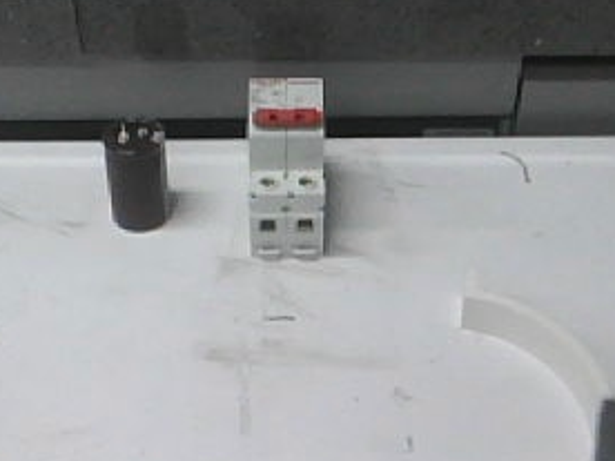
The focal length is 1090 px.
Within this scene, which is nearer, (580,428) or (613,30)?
(580,428)

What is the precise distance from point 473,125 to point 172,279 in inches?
7.74

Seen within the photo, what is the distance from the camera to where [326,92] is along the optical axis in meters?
0.59

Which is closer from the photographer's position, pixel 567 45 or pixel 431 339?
pixel 431 339

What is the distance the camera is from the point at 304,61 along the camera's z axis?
55.6 centimetres

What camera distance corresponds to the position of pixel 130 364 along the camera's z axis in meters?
0.48

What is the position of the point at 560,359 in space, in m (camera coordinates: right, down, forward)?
(0.108, 0.055, 0.476)

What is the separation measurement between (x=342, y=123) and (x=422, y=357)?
0.17 meters

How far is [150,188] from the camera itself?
1.728ft

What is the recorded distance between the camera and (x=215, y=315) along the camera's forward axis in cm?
50.1

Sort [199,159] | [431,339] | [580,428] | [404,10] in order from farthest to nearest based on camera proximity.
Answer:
[199,159] > [404,10] > [431,339] > [580,428]

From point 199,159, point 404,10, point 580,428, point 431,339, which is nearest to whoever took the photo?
point 580,428

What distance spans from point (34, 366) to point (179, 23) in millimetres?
183

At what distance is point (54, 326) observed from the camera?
494mm

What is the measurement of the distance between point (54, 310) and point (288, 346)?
110mm

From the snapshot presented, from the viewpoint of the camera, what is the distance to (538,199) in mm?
563

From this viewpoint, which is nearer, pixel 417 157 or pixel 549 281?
pixel 549 281

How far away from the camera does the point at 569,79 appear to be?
0.58 metres

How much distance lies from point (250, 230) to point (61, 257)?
0.309 ft

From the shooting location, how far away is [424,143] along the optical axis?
1.955 feet

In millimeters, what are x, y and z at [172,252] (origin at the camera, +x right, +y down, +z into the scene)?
(-66, 11, 531)

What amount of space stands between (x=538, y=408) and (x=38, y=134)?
30.9 centimetres

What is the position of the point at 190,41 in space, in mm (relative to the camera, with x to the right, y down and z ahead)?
(-59, -95, 547)
